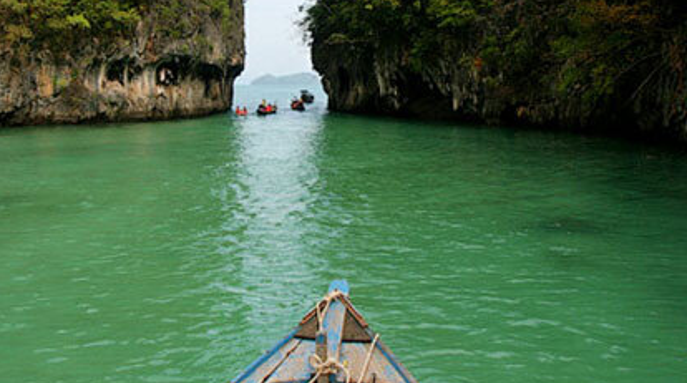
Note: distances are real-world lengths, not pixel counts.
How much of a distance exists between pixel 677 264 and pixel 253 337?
565cm

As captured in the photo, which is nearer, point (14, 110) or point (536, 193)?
point (536, 193)

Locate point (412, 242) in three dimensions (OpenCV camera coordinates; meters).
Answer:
(1.04, 0.77, 8.91)

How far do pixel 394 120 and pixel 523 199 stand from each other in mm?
22699

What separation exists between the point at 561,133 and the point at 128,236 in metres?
18.5

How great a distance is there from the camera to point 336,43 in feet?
123

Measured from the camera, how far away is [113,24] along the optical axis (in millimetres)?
28789

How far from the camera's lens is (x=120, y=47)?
29.7 metres

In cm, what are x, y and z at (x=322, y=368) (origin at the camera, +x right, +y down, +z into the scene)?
(-14, 115, 382)

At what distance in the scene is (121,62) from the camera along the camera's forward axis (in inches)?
1195

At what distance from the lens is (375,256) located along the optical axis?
8.27 meters

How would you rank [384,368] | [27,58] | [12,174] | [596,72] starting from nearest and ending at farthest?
1. [384,368]
2. [12,174]
3. [596,72]
4. [27,58]

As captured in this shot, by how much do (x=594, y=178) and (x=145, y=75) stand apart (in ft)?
85.8

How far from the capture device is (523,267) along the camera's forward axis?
7664 mm

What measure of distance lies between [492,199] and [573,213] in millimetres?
1683

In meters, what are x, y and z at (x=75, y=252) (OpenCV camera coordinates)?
(-3.92, 0.88, 8.27)

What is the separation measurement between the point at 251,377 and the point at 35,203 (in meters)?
9.38

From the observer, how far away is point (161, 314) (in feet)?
20.5

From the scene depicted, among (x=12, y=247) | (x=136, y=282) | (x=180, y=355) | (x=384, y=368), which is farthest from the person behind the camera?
(x=12, y=247)

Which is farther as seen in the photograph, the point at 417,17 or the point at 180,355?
the point at 417,17

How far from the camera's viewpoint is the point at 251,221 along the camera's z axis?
34.1 feet

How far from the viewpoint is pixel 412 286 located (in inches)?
280

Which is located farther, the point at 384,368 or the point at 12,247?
the point at 12,247
